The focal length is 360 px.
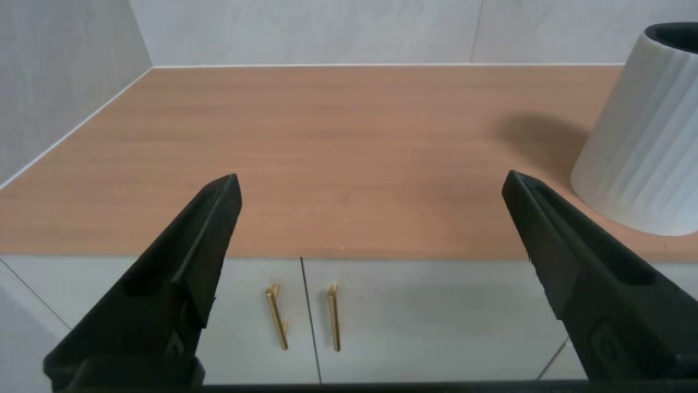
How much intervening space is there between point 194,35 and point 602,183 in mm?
869

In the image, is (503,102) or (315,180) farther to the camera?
(503,102)

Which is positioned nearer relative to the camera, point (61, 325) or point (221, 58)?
point (61, 325)

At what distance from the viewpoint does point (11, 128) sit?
0.526m

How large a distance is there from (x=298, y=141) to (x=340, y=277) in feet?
0.830

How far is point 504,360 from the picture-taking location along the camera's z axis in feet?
2.036

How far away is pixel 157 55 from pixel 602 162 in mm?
945

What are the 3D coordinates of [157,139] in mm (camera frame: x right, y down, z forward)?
(-323, -106, 599)

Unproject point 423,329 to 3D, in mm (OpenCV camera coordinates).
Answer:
(118, 197, 543)

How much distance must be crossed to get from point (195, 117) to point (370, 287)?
1.511 ft

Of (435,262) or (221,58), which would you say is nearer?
(435,262)

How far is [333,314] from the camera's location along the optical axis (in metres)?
0.476

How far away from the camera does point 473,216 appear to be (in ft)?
1.444

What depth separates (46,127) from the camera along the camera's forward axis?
0.584 meters

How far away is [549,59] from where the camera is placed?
33.66 inches

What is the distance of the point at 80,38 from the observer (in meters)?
0.650

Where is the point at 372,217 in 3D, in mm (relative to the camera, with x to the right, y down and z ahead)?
(31, 20, 439)

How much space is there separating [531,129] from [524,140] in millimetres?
48

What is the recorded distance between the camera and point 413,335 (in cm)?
55.8

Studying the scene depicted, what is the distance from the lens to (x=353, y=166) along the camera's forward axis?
0.527 metres

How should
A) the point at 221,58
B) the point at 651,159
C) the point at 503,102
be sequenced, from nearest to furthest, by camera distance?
the point at 651,159
the point at 503,102
the point at 221,58

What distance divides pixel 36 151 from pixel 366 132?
541mm

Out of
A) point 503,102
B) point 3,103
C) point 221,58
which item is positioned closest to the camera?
point 3,103
